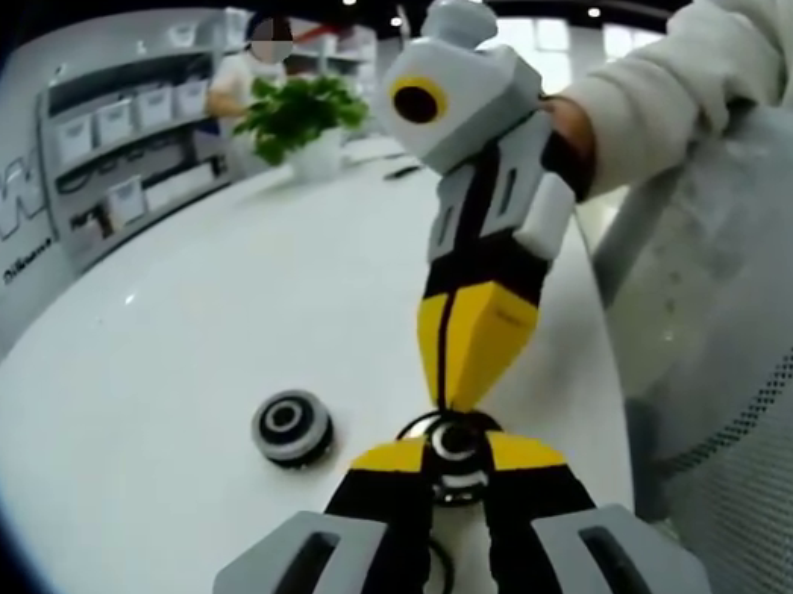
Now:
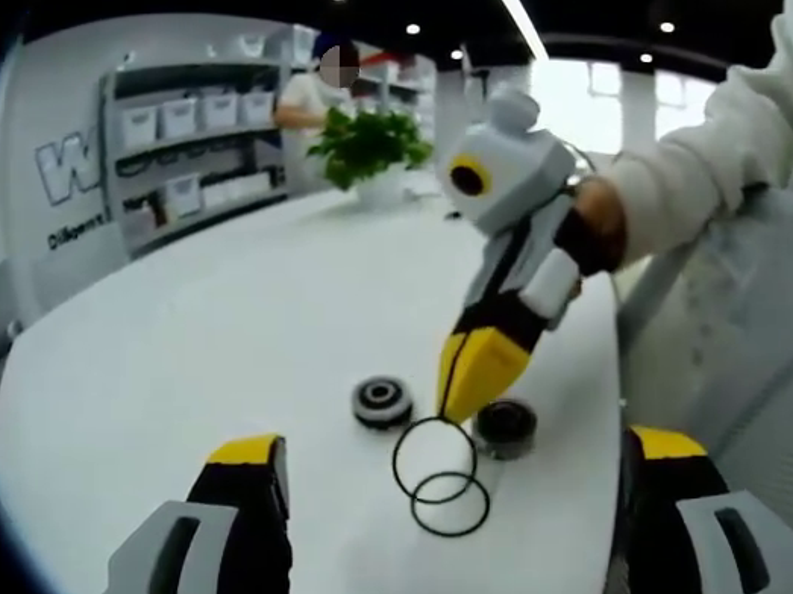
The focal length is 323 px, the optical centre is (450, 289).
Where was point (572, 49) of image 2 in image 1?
[517, 7]
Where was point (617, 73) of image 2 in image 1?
[564, 28]
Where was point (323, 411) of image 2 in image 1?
[231, 441]
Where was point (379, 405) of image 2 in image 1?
[286, 436]
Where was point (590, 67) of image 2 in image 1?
[535, 24]
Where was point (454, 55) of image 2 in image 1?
[393, 22]
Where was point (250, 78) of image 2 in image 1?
[184, 69]
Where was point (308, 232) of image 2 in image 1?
[239, 216]
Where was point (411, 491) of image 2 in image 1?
hidden
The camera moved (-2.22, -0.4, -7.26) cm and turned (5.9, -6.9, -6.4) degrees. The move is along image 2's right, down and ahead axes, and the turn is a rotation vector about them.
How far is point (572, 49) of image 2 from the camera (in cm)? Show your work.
Same point in image 1: (517, 7)
Lens distortion: too large to triangulate
Depth ≈ 386.6 cm
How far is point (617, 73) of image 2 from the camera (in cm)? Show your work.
Same point in image 1: (564, 28)
Lens distortion: too large to triangulate
Depth ≈ 375.6 cm
